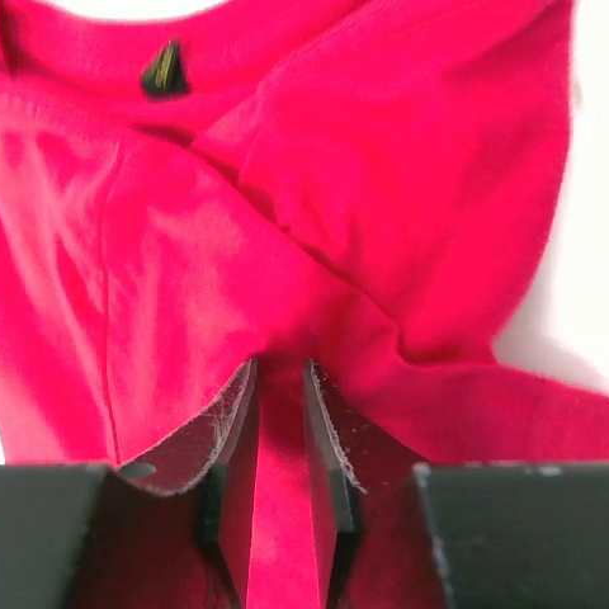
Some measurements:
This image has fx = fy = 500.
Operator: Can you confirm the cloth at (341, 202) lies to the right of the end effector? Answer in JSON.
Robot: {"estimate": true}
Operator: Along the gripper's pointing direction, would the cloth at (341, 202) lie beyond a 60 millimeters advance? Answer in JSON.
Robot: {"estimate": false}
